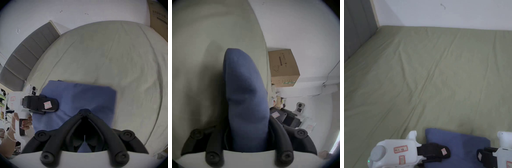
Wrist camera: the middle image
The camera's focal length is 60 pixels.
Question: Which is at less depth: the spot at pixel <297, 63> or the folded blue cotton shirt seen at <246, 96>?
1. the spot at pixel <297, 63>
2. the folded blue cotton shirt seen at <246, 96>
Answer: 2

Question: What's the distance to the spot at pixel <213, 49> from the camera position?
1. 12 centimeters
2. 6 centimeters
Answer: 2

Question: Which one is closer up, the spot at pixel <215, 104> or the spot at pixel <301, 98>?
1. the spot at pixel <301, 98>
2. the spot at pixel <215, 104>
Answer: 2

